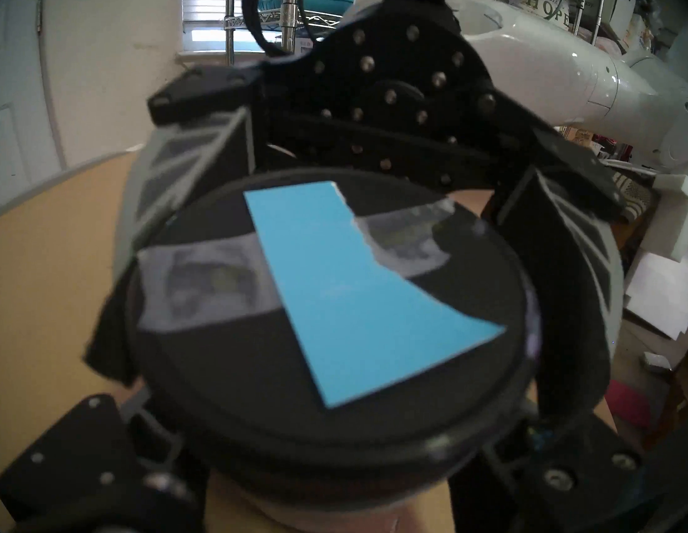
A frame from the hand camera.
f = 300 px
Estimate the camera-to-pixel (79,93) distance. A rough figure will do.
70 cm
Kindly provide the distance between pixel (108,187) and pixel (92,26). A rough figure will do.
82 cm
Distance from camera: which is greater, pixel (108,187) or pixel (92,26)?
pixel (92,26)
